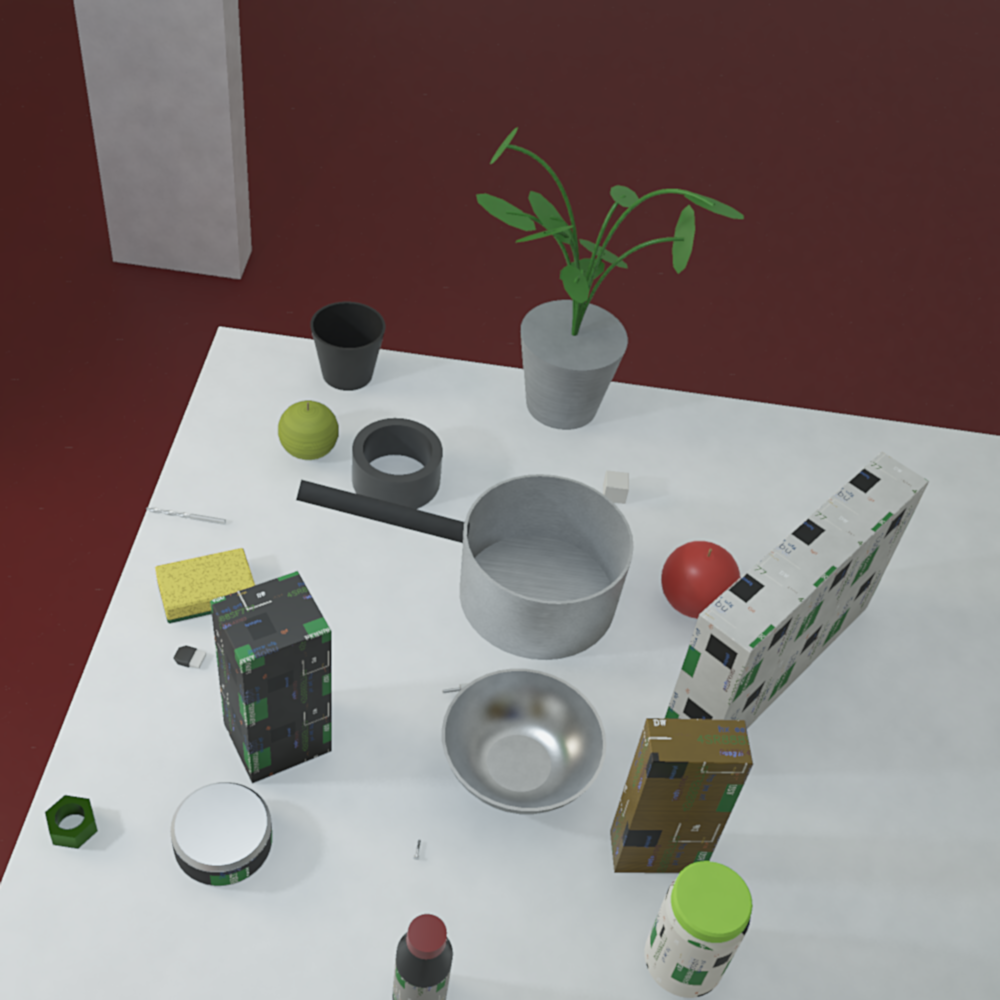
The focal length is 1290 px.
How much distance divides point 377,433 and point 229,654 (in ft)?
1.39

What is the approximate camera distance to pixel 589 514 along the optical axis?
53.42 inches

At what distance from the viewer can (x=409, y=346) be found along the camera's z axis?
268.4 cm

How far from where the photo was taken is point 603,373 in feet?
4.77

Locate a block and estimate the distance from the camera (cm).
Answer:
(616, 486), 143.6 cm

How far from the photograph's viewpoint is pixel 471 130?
3266mm

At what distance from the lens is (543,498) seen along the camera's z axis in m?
1.36

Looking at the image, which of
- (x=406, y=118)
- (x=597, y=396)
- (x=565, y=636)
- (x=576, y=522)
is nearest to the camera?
(x=565, y=636)

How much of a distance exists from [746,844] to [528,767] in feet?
0.69

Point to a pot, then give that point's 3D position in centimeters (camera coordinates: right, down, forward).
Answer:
[525,556], at (2.7, 6.0, 138.3)

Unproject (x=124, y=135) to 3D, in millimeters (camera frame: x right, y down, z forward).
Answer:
(-738, -716, 2543)

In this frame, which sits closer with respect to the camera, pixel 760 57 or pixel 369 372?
pixel 369 372

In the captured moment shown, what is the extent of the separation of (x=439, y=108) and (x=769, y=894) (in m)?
2.59

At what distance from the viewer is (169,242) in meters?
2.72

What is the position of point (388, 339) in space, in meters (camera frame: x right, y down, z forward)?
(-0.232, -0.334, 2.693)

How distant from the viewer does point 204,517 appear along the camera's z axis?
1.37m

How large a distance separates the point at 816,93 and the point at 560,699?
2793 millimetres

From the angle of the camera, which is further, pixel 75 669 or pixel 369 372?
pixel 75 669

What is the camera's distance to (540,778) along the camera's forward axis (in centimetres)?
120.2
